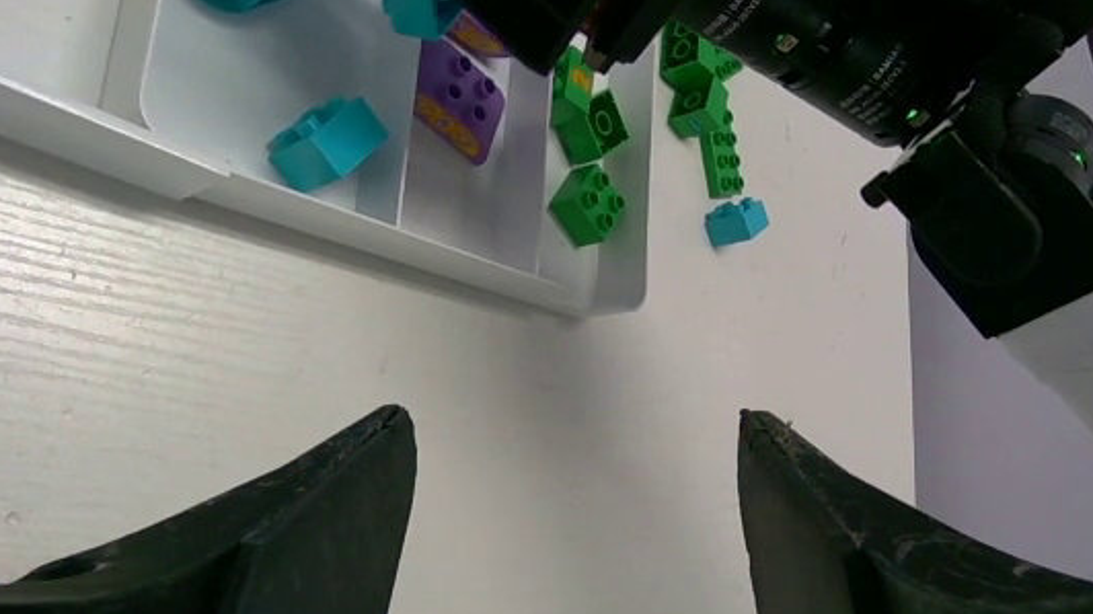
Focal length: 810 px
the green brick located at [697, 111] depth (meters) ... 0.53
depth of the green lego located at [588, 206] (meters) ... 0.43
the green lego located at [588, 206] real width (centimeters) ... 4
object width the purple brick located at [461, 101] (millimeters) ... 47
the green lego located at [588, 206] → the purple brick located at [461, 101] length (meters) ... 0.09
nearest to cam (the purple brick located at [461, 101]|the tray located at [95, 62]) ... tray
